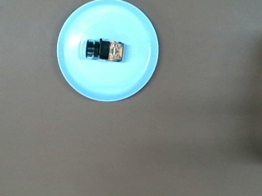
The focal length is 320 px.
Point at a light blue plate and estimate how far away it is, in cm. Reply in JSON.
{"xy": [110, 84], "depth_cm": 60.2}
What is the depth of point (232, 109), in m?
0.606
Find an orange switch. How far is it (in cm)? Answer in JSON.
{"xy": [106, 49], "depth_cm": 56.5}
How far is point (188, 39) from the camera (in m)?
0.590
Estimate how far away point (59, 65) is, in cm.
58.9
